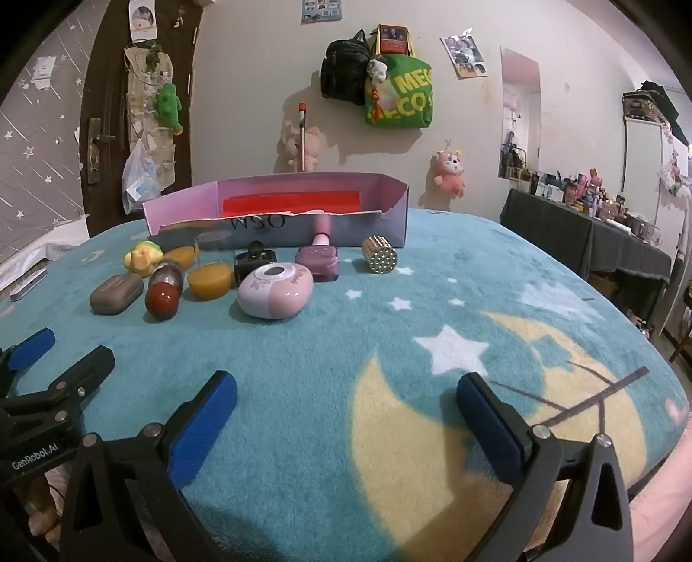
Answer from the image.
Question: Of the open pink cardboard box at [277, 223] and the studded cylinder at [379, 254], which sits deeper in the scene?
Answer: The open pink cardboard box.

Question: Of the two, the spot at [363, 193] and the purple bottle at [318, 262], which one is farther back?
Answer: The spot at [363, 193].

Question: From the camera, how far is the dark red ball at [162, 301]? Give it in inches.
Answer: 5.8 inches.

Question: Ranking the spot at [367, 518] and the spot at [445, 133] by distance from the camera, which comes out farther?
Answer: The spot at [445, 133].

